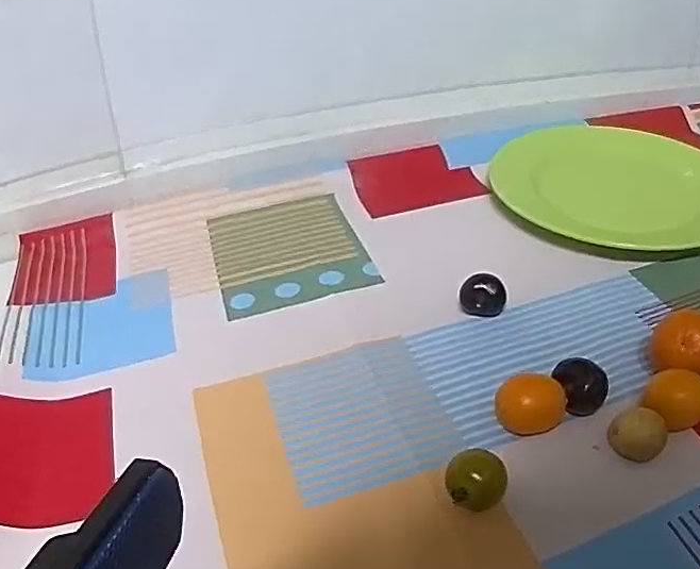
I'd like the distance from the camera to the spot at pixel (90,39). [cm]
It's about 46.2 centimeters away.
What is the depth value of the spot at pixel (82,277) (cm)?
Roughly 47.6 centimeters from the viewpoint.
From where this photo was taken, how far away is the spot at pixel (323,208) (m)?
0.530 meters.
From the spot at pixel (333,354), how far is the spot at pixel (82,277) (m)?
They're about 0.224 meters apart.
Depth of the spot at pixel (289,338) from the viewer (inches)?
15.7 inches, roughly.
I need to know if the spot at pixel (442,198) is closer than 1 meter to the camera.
yes
